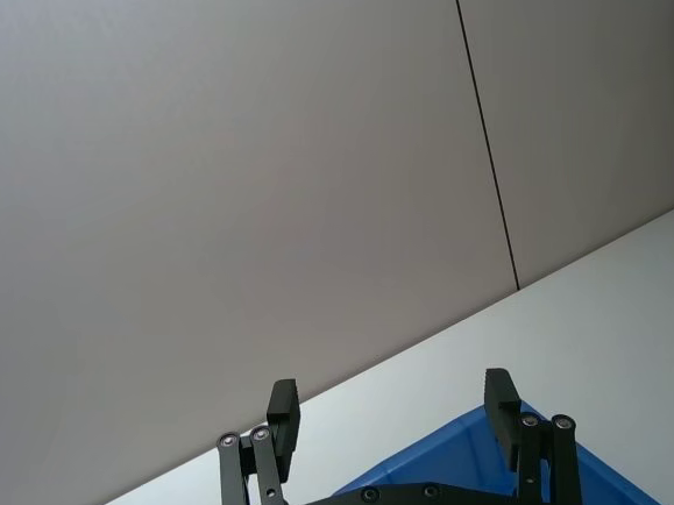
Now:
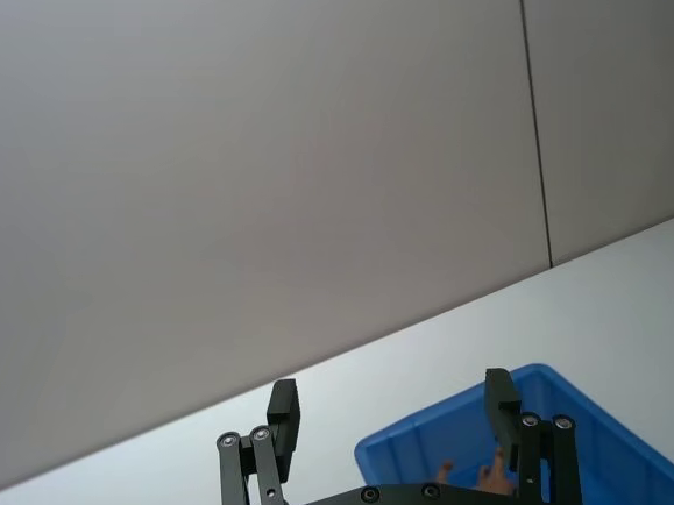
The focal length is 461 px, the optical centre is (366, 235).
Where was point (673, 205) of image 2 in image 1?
[629, 218]
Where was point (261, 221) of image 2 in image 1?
[221, 268]
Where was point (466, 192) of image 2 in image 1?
[427, 222]
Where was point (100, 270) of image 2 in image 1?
[52, 334]
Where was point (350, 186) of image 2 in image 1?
[310, 226]
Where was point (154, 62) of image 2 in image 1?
[98, 116]
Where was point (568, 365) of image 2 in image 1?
[541, 390]
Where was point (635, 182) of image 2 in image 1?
[590, 198]
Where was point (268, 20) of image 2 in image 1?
[214, 68]
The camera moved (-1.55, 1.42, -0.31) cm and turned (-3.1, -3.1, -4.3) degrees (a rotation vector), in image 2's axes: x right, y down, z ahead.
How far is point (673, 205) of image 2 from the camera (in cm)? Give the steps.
In image 1: (629, 218)
Lens distortion: small
Without the rotation = (629, 218) rotated by (3.1, 3.1, 4.3) degrees = (665, 213)
Parallax in x = 665 - 673 = -8 px, too small to triangulate
Depth ~ 73.5 cm
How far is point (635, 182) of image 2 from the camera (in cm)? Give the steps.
In image 1: (590, 198)
Lens distortion: small
Without the rotation = (590, 198) rotated by (3.1, 3.1, 4.3) degrees = (626, 190)
Parallax in x = 626 - 635 = -9 px, too small to triangulate
Depth ~ 69.4 cm
